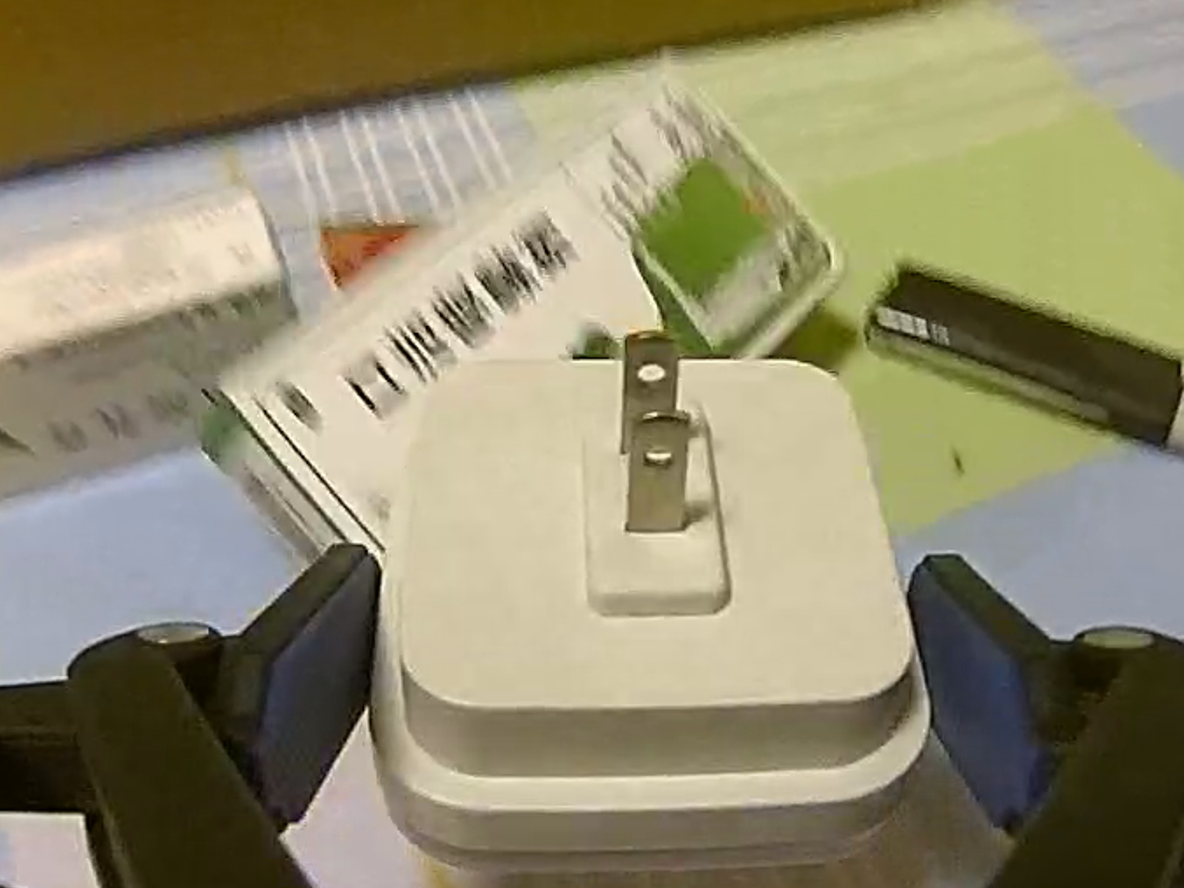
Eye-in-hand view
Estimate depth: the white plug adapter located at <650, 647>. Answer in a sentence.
That's 11.7 cm.
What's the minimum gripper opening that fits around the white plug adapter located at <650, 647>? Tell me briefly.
5.0 cm or so.
